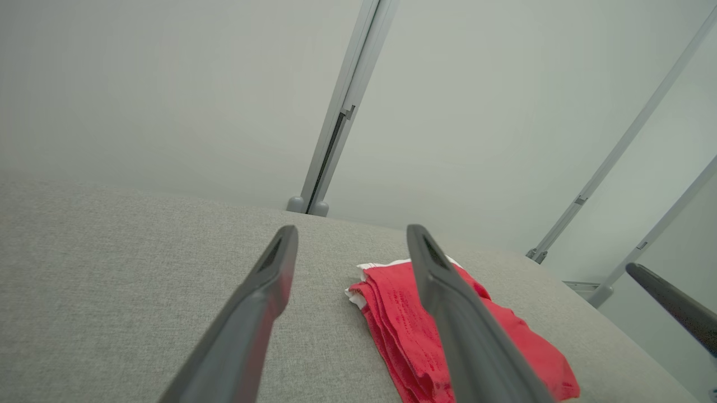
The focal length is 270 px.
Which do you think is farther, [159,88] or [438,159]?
[438,159]

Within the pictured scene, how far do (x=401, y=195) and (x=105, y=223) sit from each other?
26.66 inches

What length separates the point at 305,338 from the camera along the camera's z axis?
0.703 feet

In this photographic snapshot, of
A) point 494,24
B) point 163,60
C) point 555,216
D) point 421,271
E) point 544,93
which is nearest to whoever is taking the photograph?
point 421,271

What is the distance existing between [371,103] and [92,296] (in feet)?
1.991

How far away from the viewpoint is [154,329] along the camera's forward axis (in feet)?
0.577

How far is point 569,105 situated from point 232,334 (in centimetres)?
108.5

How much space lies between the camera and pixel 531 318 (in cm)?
39.2

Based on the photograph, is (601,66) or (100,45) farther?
(601,66)

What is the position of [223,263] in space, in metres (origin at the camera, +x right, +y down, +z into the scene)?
(-0.125, 0.045, 0.250)

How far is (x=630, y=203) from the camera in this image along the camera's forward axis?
1.104 m

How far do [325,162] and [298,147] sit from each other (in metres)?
0.084

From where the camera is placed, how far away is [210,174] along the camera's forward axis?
2.022 ft

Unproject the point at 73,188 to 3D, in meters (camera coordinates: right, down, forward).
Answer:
(-0.299, -0.027, 0.271)

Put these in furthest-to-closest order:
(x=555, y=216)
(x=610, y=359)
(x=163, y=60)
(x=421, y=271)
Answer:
(x=555, y=216), (x=163, y=60), (x=610, y=359), (x=421, y=271)

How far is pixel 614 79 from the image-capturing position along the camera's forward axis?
2.706 ft

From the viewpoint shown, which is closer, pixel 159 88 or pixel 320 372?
pixel 320 372

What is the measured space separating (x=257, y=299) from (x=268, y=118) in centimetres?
59.6

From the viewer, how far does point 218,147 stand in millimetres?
593

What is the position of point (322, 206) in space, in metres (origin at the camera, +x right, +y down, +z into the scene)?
(-0.101, -0.023, 0.747)

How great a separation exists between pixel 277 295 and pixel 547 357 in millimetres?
258

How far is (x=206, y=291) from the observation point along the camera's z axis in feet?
0.712

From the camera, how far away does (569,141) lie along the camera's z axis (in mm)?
904
